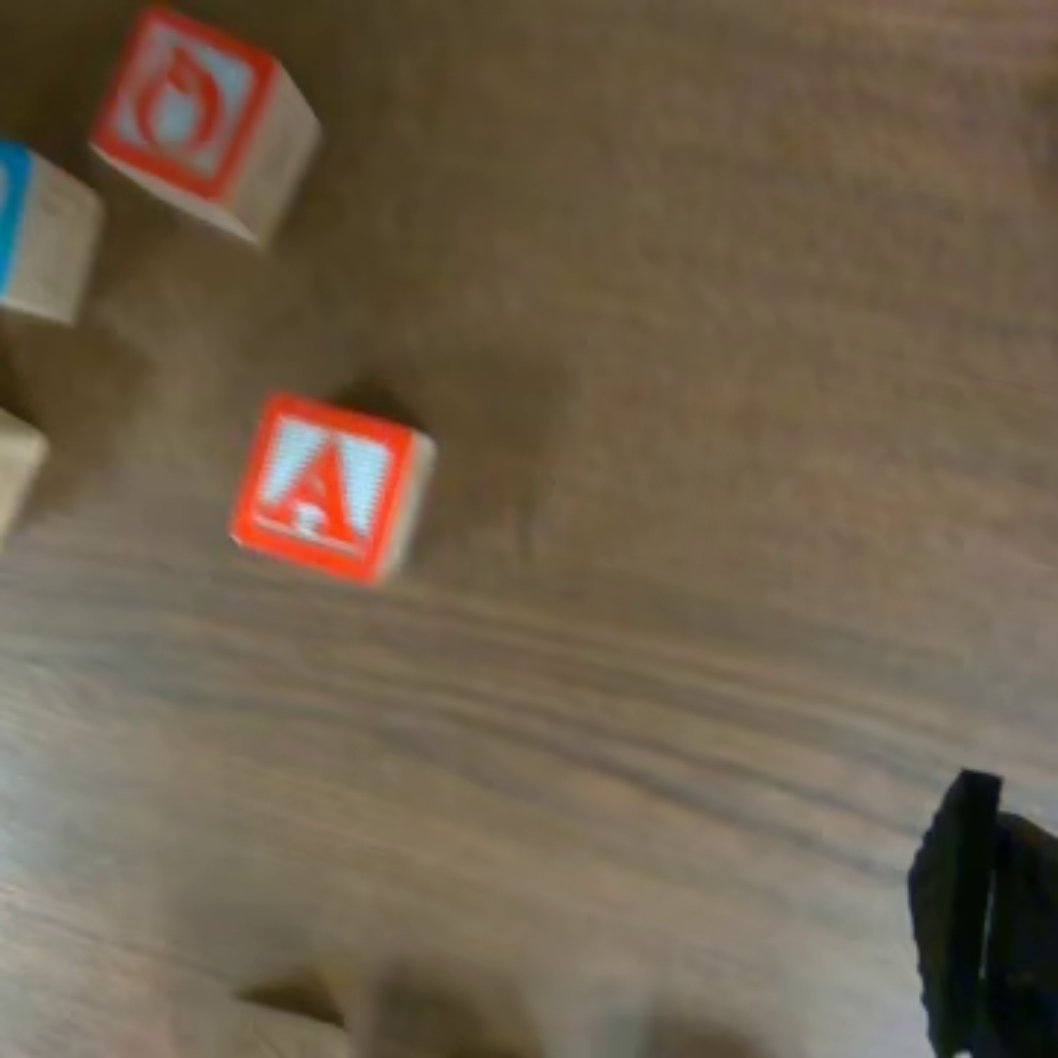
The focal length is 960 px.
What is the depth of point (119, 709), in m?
0.224
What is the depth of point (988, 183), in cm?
18.9
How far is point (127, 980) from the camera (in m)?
0.227
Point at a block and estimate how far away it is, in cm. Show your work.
Pixel: (207, 130)
Endpoints: (115, 81), (304, 168)
Span in the image = √((304 − 115)² + (168 − 81)²) = 208 px
True span ≈ 4.2 cm
Distance = focal length × true span ÷ span in the image = 960 × 4.2 ÷ 208 = 19.4 cm
